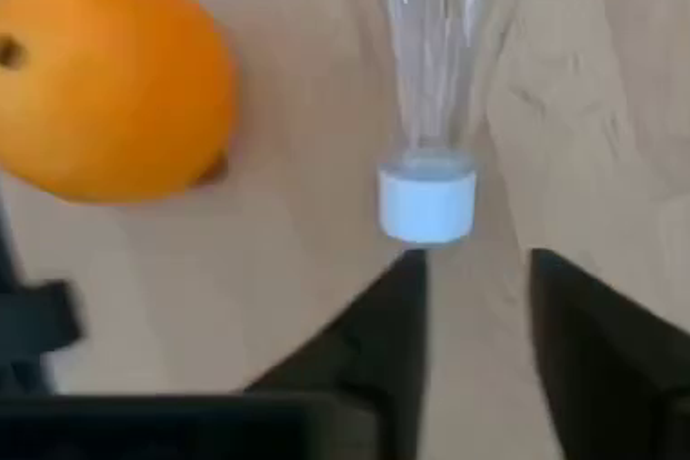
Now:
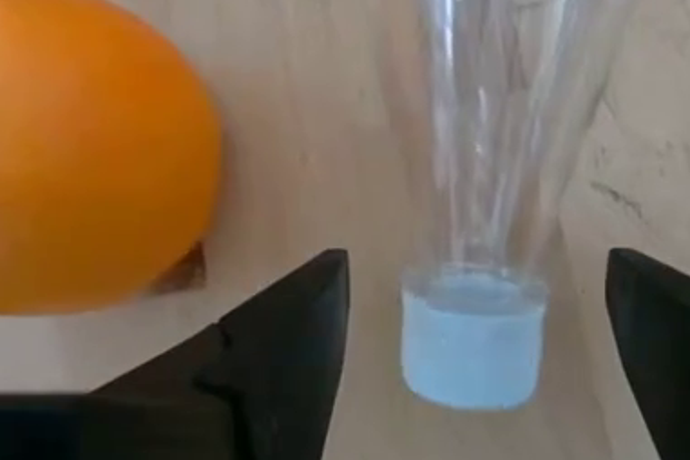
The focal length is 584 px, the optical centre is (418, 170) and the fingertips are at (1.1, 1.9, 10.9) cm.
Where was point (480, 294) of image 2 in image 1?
[432, 169]
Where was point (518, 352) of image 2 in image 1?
[460, 204]
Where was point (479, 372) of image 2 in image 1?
[434, 218]
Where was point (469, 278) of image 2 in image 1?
[424, 159]
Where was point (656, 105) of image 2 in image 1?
[553, 28]
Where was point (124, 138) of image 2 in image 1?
[181, 79]
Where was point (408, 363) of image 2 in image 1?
[385, 219]
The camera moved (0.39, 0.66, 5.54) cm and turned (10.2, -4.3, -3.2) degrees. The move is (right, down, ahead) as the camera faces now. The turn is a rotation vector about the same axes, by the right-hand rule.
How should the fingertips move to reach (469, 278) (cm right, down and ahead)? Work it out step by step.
Match in image 1: (424, 159)
Lens distortion: small, but the point shifts too little to triangulate reliably
Estimated depth ≈ 14.2 cm
Right of the camera = (x - centre x) * depth / focal length = (469 - 418) * 14.2 / 584 = 1.2 cm
Down from the camera = (y - centre y) * depth / focal length = (278 - 170) * 14.2 / 584 = 2.6 cm
Offset = (right, down, depth) - fingertips = (1.2, 2.6, 14.2) - (1.1, 1.9, 10.9) = (0.1, 0.7, 3.3) cm
Is that point where the fingertips would close? no
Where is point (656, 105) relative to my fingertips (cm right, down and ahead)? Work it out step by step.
Match in image 1: (553, 28)
Lens distortion: small
With the camera's turn undone = (553, 28) rotated by (-10.2, 4.3, 3.2) degrees = (601, 142)
Shift in x = 601 - 656 = -55 px
Pixels from centre = 601 - 418 = 183 px
Depth = (focal length * move right - pixels from centre * move ahead) / shift = (584 * 0.39 - 183 * 5.54) / (-55) = (227.76 - 1013.82) / (-55) = -786.06 / (-55) = 14.3 cm
Right of the camera = (x - centre x) * depth / focal length = (656 - 418) * 14.3 / 584 = 5.8 cm
Down from the camera = (y - centre y) * depth / focal length = (105 - 170) * 14.3 / 584 = -1.6 cm
Offset = (right, down, depth) - fingertips = (5.8, -1.6, 14.3) - (1.1, 1.9, 10.9) = (4.7, -3.5, 3.4) cm
Is that point where the fingertips would close? no
